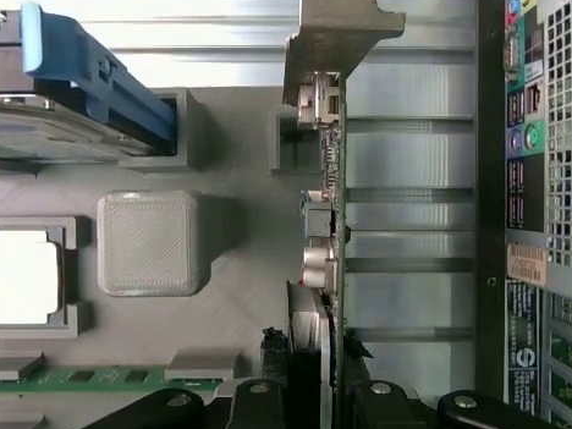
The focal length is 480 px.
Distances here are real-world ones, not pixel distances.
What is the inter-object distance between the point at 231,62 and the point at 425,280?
6.55 inches

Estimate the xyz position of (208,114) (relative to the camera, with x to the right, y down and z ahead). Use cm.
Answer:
(-4.3, -5.6, 26.8)

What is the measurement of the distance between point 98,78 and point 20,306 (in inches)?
6.67

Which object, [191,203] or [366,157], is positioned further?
[366,157]

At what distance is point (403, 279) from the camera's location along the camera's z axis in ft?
0.90

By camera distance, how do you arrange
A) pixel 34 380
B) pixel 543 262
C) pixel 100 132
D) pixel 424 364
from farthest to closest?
pixel 424 364
pixel 34 380
pixel 543 262
pixel 100 132

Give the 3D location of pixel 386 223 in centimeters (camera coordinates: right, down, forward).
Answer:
(5.7, 0.5, 27.4)

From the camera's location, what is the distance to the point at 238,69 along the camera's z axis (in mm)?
274

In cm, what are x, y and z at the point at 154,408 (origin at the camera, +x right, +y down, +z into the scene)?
(-2.7, 3.9, 9.8)

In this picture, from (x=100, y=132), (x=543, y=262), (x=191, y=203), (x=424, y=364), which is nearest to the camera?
(x=191, y=203)

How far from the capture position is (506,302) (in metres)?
0.26

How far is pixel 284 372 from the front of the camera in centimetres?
11.9

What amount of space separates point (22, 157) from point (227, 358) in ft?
0.48

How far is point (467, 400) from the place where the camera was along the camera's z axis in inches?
4.00

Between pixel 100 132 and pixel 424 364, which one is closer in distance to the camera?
pixel 100 132

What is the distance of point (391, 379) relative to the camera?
0.27 m

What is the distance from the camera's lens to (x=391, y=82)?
27.2 cm

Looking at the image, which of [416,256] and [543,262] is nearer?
[543,262]

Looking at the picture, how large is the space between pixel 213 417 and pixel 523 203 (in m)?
0.20

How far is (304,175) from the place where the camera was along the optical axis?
26.5 cm

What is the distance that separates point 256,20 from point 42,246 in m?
0.17

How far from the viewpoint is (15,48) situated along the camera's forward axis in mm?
118

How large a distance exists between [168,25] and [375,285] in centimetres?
19.1
